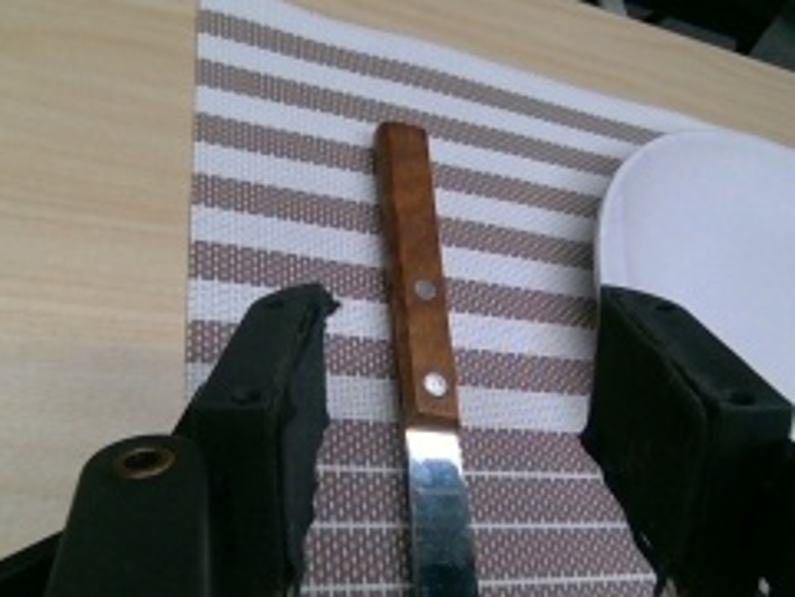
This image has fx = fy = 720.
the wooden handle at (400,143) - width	1.4 centimeters
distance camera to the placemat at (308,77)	22.5 centimeters
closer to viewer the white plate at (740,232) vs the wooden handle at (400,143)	the wooden handle
